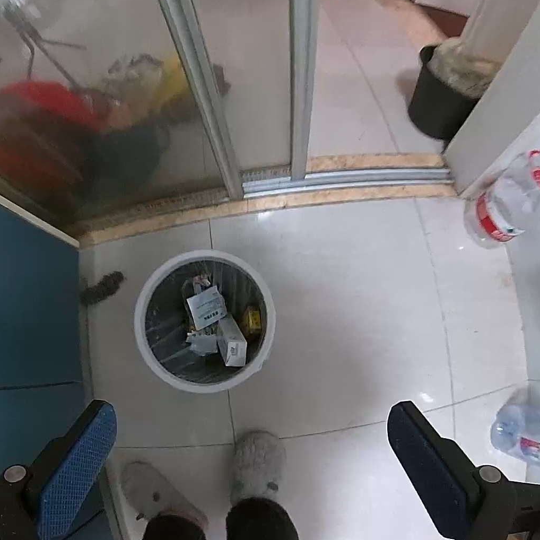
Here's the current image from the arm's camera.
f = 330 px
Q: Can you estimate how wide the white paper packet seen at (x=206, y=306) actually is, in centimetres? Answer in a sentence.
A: The real-world width of the white paper packet seen at (x=206, y=306) is close to 7.3 cm.
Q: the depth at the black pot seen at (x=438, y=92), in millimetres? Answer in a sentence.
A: The distance from the camera to the black pot seen at (x=438, y=92) is 640 mm.
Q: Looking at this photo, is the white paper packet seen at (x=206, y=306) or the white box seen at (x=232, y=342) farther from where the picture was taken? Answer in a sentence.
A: Out of the white paper packet seen at (x=206, y=306) and the white box seen at (x=232, y=342), the one further from the camera is the white paper packet.
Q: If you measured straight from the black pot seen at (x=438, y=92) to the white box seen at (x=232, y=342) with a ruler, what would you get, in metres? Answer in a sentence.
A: The Euclidean distance from the black pot seen at (x=438, y=92) to the white box seen at (x=232, y=342) measures 0.855 m.
